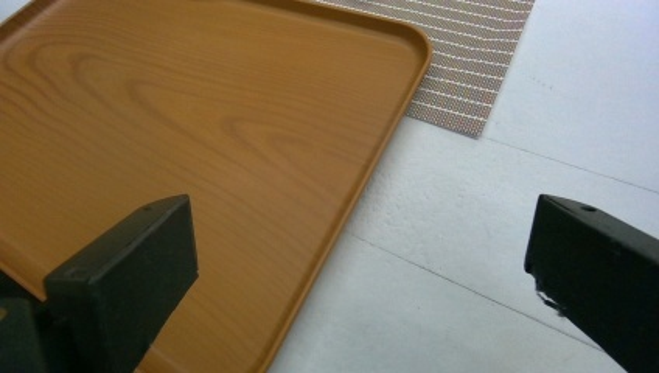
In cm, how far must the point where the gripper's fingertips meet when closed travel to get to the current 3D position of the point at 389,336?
8.3

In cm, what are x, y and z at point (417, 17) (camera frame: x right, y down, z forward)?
(6.9, -13.2, 26.3)

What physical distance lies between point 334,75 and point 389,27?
56mm

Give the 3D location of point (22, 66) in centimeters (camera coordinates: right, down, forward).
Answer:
(-26.8, -10.5, 29.4)

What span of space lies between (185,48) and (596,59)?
30.2 cm

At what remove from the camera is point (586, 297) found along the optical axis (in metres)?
0.07

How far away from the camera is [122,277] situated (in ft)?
0.20

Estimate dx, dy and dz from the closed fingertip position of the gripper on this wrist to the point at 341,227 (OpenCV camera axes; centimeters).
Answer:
(-0.2, 1.5, 6.5)

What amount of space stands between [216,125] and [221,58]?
6.8 centimetres

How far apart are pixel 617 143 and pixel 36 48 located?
1.495ft

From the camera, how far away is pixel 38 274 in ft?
0.64

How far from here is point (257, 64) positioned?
257mm

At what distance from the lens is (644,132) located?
195 mm

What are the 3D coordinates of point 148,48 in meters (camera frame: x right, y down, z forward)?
(-0.152, -0.116, 0.283)

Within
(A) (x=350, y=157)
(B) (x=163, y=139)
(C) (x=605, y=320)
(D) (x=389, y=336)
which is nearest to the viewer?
(C) (x=605, y=320)

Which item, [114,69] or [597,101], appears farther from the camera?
[114,69]

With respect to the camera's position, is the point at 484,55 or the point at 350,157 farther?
the point at 484,55

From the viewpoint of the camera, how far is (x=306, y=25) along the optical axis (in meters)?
0.27

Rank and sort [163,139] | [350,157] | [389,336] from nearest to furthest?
1. [389,336]
2. [350,157]
3. [163,139]

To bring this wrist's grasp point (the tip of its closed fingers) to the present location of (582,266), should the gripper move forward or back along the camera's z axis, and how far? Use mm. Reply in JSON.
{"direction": "back", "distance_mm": 37}

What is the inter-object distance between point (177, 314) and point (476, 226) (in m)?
0.16

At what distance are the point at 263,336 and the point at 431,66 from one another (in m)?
0.20

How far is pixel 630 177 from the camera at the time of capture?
18.4 cm

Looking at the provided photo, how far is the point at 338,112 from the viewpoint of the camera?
0.735 feet

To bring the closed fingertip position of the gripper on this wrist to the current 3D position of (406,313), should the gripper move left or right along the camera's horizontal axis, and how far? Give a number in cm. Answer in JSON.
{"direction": "right", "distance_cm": 2.9}

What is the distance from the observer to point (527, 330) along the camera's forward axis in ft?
0.51
